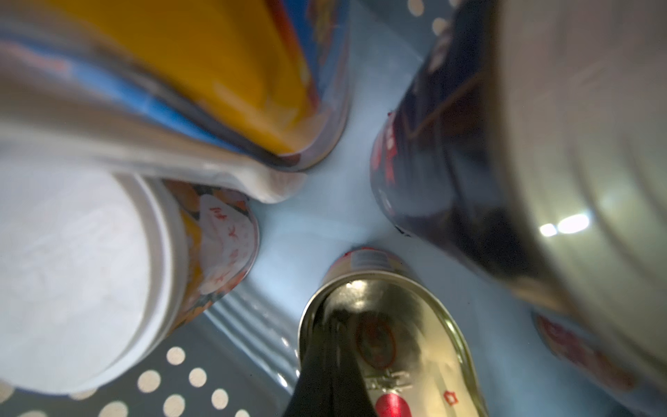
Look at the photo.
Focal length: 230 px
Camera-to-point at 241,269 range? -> 4.7 inches
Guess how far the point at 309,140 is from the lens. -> 3.3 inches
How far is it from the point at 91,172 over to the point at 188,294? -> 1.7 inches
